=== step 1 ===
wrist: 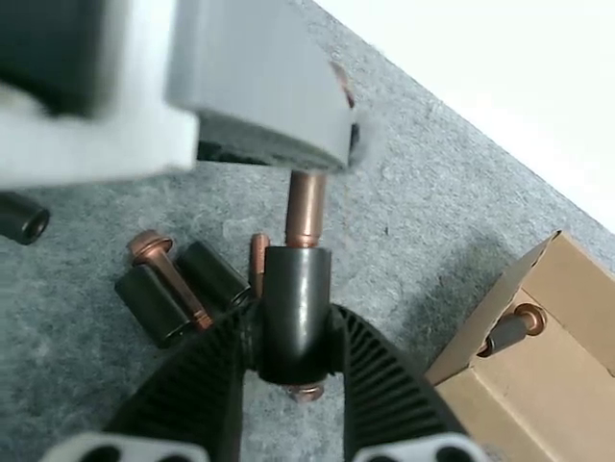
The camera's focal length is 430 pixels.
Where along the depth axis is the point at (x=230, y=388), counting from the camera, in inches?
3.6 inches

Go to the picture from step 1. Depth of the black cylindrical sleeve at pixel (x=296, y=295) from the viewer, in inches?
4.5 inches

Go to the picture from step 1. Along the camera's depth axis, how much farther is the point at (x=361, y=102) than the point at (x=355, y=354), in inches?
10.3 inches

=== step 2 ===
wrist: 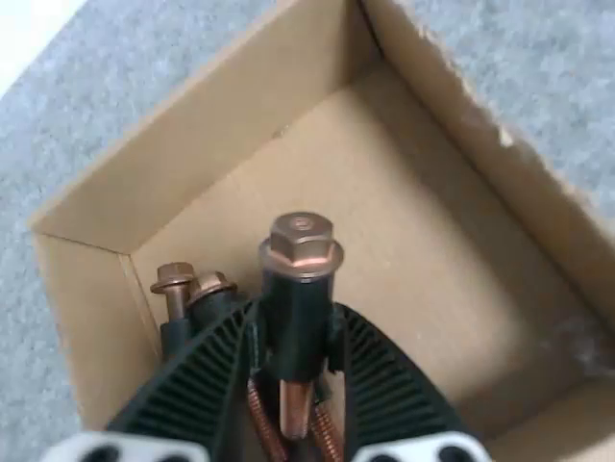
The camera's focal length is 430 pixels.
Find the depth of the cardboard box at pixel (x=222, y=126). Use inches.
7.0 inches

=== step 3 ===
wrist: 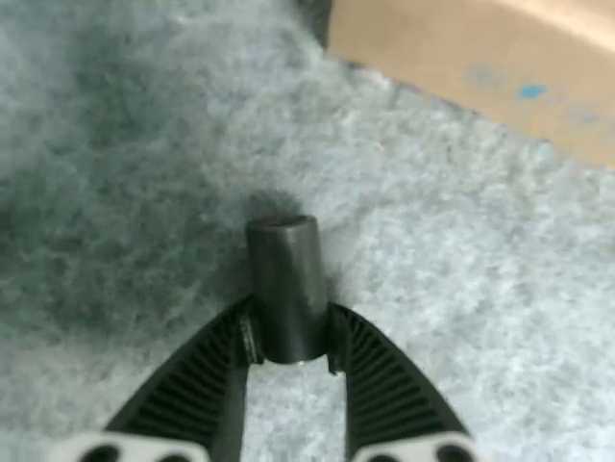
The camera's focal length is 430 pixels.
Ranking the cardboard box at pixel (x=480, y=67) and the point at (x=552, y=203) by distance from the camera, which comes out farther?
The point at (x=552, y=203)

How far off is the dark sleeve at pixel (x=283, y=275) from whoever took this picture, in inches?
4.1 inches

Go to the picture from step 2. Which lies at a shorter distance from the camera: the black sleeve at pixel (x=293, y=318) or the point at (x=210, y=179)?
The black sleeve at pixel (x=293, y=318)

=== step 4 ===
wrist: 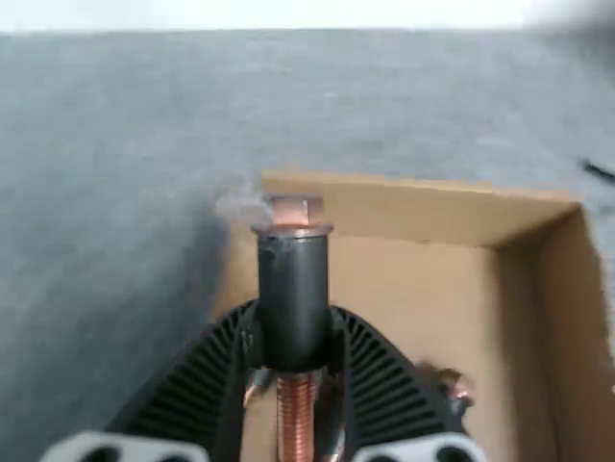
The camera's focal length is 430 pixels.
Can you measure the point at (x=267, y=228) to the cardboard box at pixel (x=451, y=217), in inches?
5.2 inches

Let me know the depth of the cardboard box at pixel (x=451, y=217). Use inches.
8.7 inches

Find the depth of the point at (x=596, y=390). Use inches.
6.9 inches

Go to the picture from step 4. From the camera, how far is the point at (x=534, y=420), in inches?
7.8 inches

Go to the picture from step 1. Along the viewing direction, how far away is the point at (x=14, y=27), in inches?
1.6 inches

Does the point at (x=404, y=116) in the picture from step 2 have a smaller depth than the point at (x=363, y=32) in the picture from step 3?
No

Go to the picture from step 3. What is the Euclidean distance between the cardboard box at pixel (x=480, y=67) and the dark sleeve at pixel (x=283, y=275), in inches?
2.6 inches

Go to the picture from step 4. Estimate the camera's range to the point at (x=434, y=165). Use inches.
10.8 inches

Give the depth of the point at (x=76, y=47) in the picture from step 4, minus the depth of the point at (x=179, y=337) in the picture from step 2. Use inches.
6.0 inches

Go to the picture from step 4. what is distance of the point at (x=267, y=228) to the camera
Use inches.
4.6 inches

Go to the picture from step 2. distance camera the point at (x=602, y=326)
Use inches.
5.3 inches

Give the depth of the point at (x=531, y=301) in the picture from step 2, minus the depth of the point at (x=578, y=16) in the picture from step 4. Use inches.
-7.9 inches

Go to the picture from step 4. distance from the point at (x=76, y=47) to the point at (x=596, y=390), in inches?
15.0 inches

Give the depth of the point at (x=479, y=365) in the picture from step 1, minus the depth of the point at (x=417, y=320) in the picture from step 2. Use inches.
3.4 inches

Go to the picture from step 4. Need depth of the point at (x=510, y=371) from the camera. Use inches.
8.2 inches

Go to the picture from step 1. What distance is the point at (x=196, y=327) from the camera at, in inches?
7.3 inches

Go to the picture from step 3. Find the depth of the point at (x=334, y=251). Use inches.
4.8 inches

